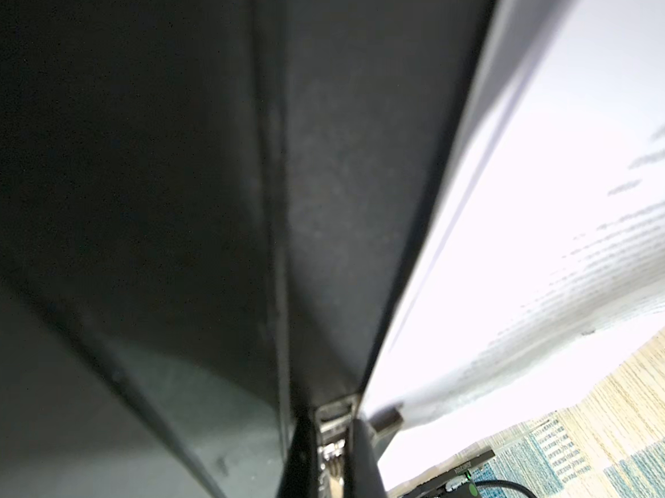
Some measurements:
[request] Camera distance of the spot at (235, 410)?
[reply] approximately 0.088 metres
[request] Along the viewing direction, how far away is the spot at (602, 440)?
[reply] approximately 0.680 metres
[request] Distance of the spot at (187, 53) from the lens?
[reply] approximately 0.036 metres
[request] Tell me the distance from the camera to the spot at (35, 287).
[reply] approximately 0.047 metres
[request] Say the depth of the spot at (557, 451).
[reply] approximately 0.739 metres
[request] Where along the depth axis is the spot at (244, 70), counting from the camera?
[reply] approximately 0.038 metres
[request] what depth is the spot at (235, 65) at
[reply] approximately 0.037 metres
